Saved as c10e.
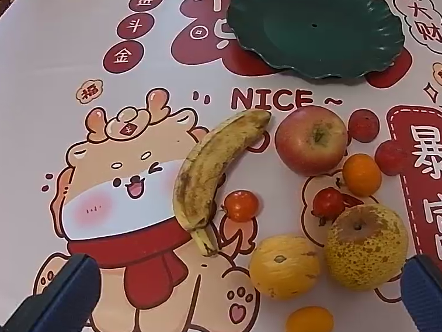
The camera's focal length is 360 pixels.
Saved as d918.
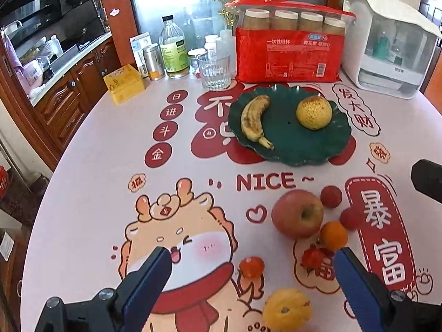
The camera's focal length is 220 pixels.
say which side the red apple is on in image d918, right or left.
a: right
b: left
a

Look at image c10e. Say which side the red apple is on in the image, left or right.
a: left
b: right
b

